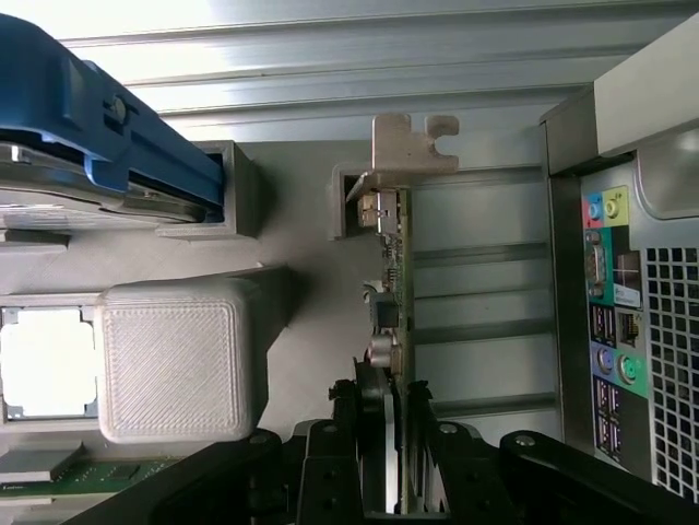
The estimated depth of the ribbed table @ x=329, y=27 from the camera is 21.7 cm.
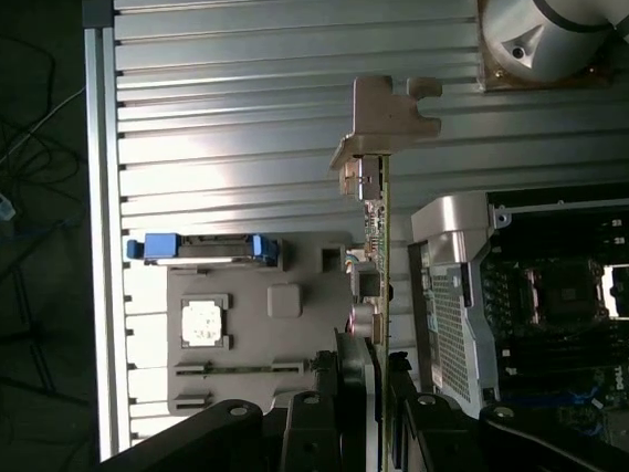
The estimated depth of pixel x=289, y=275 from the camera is 51.6 cm.
